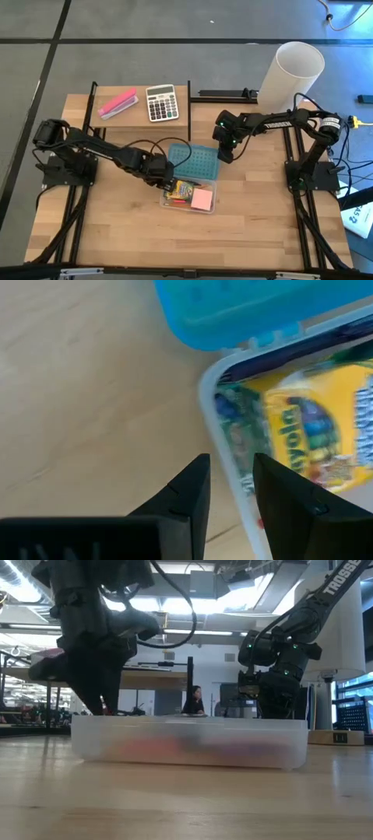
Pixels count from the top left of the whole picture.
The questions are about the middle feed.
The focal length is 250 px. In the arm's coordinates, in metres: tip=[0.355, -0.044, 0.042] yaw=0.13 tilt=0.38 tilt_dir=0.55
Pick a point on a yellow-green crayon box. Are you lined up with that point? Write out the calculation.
Yellow-green crayon box: pixel (344, 413)
Where the gripper would land: (199, 441)
Error right in the image ≈ 0.057 m
Error up in the image ≈ 0.021 m
Image right, in the arm's axes = (cos(yaw), sin(yaw)) = (cos(0.13), sin(0.13)) = (0.992, 0.130)
Image up, in the arm's axes = (-sin(yaw), cos(yaw)) = (-0.130, 0.992)
Move = error right · image right + error up · image up = 0.057 · (0.992, 0.130) + 0.021 · (-0.130, 0.992) = (0.054, 0.028) m
Goal = tip + move = (0.355, -0.044) + (0.054, 0.028) = (0.409, -0.016) m
Distance to move = √(0.054² + 0.028²) = 0.061 m
Lined up (within 0.02 m)? 0.061 ≥ 0.02, so no
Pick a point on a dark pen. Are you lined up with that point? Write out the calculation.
Dark pen: pixel (321, 337)
Where the gripper would land: (199, 441)
Error right in the image ≈ 0.069 m
Error up in the image ≈ 0.060 m
Image right, in the arm's axes = (cos(yaw), sin(yaw)) = (cos(0.13), sin(0.13)) = (0.992, 0.130)
Image up, in the arm's axes = (-sin(yaw), cos(yaw)) = (-0.130, 0.992)
Move = error right · image right + error up · image up = 0.069 · (0.992, 0.130) + 0.060 · (-0.130, 0.992) = (0.061, 0.068) m
Goal = tip + move = (0.355, -0.044) + (0.061, 0.068) = (0.416, 0.024) m
Distance to move = √(0.061² + 0.068²) = 0.091 m
Lined up (within 0.02 m)? 0.091 ≥ 0.02, so no
